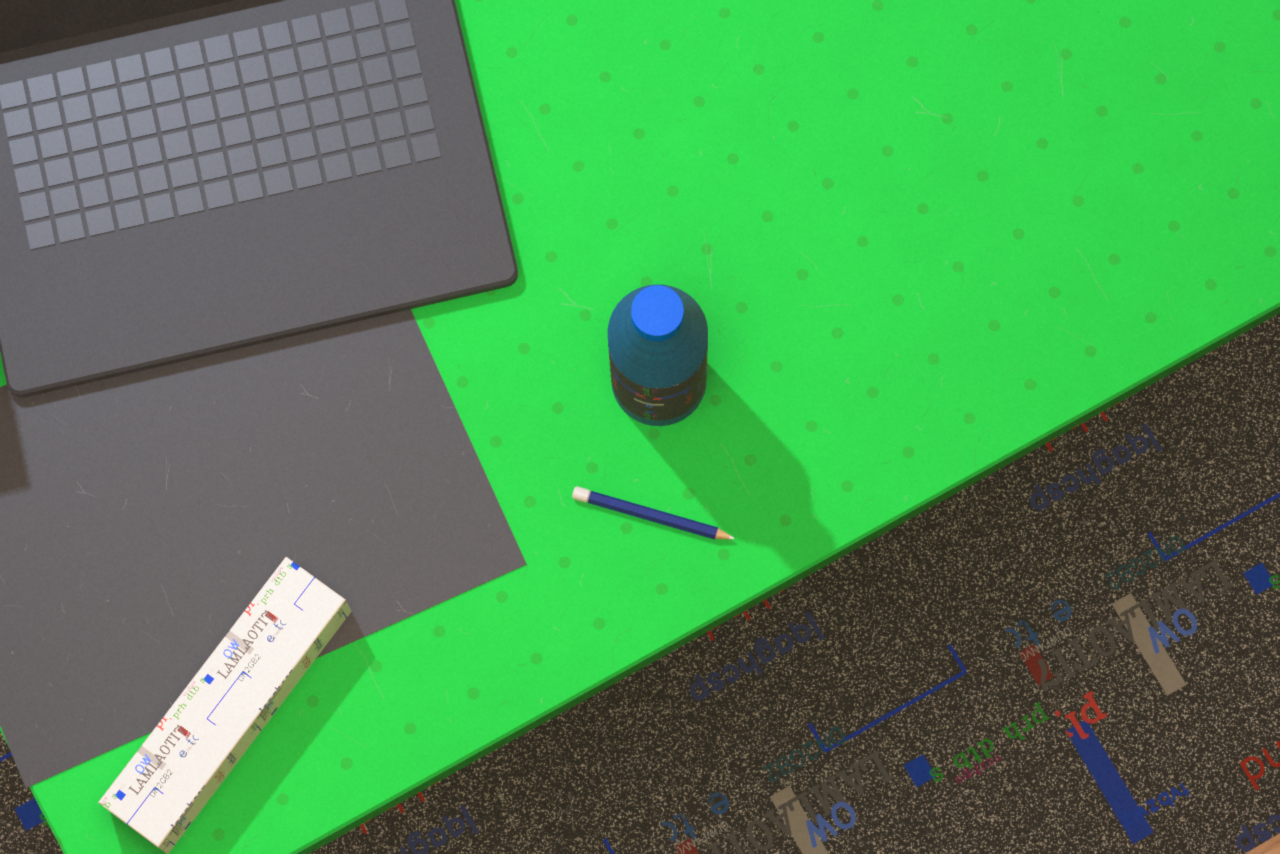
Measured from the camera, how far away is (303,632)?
6.423ft

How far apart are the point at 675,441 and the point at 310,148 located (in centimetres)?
29.6

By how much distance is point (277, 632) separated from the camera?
77.09 inches

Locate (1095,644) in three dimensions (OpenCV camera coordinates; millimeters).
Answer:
(391, 187, 2811)

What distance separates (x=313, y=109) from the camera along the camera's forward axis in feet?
6.770

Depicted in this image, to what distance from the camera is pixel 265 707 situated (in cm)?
195.2

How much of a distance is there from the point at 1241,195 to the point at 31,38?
0.769m

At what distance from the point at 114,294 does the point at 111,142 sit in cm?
9.9

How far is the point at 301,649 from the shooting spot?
1955 millimetres

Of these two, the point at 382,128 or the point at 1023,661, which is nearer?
the point at 382,128

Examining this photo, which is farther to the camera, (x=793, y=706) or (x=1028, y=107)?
(x=793, y=706)

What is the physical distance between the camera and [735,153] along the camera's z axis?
206.8 cm

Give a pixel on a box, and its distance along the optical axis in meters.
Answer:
(226, 705), 1.948 meters

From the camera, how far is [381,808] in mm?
1983

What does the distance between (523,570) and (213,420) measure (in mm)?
215

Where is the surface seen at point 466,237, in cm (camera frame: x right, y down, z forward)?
(-10.8, -11.8, 204.4)

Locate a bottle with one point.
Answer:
(658, 354)

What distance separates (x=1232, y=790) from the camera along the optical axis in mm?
2780

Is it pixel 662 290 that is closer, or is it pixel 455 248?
pixel 662 290
